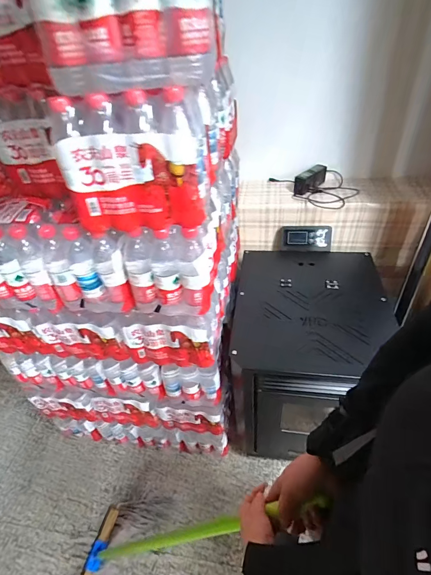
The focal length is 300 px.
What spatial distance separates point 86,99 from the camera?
48.1cm

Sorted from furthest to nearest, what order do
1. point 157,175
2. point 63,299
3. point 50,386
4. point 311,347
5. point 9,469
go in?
point 9,469 > point 50,386 > point 311,347 > point 63,299 > point 157,175

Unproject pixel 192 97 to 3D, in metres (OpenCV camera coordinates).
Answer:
(-0.041, -0.344, 0.553)

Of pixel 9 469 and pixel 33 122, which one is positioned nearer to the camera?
pixel 33 122

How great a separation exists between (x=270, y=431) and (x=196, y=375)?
37.7 cm

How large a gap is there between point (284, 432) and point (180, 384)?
0.43 meters

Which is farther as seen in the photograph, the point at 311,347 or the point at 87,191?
the point at 311,347

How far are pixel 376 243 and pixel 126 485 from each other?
1484 mm

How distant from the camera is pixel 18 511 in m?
1.27

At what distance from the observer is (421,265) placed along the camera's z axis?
1.08 m

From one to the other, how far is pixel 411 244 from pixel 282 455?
1.02m

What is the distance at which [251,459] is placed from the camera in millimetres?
1335

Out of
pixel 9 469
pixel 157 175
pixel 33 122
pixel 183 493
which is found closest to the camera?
pixel 157 175

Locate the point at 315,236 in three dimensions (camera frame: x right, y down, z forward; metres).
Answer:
(0.410, -0.210, 1.250)

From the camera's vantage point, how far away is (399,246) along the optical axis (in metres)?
1.29

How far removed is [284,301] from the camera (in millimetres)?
1052

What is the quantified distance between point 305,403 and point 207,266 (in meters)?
0.56

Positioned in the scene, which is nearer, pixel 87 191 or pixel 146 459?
pixel 87 191

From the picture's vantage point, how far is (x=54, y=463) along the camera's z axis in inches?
55.57

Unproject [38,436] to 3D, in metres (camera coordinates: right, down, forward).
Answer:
(-0.879, 0.739, 1.514)

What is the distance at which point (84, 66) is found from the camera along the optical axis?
0.45m

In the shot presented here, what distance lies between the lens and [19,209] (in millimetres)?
726

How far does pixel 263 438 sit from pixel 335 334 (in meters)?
0.52
